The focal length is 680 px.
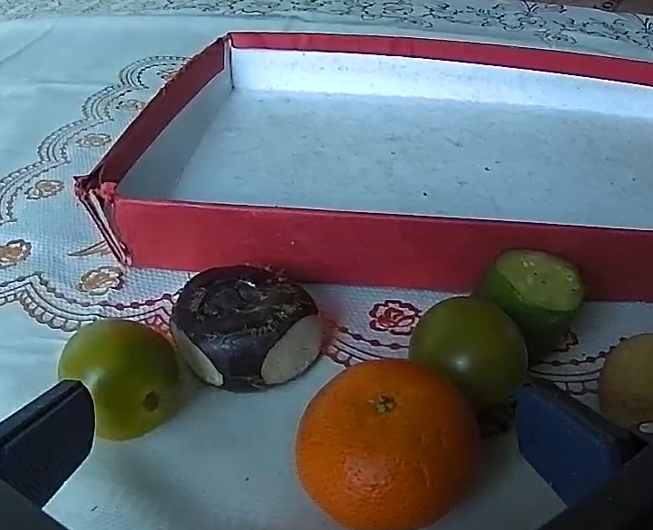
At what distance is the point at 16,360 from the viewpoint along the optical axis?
0.200 m

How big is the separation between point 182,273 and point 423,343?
0.101 m

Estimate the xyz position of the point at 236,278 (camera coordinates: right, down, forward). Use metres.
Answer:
(-0.027, 0.004, 0.205)

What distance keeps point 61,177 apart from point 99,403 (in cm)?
17.0

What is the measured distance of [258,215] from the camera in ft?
0.710

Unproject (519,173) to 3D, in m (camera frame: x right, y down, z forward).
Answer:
(0.090, -0.042, 0.307)

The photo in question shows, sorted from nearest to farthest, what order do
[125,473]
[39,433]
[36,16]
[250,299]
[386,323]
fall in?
[39,433], [125,473], [250,299], [386,323], [36,16]

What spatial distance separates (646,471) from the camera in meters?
0.084

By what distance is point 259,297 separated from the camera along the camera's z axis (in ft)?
0.653

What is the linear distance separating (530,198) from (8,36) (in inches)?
17.64

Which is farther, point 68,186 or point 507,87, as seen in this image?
point 507,87

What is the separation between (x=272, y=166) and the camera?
0.308 m

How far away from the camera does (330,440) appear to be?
15.0cm

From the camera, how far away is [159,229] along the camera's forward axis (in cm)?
22.3

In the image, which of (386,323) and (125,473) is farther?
(386,323)

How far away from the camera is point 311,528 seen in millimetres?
158

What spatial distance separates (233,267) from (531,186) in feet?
0.509

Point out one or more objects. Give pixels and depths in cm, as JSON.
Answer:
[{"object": "small tan fruit", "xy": [646, 379], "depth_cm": 17.4}, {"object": "dark peeled chunk", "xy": [247, 329], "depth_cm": 18.8}, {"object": "shallow red tray", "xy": [496, 247], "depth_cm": 21.6}]
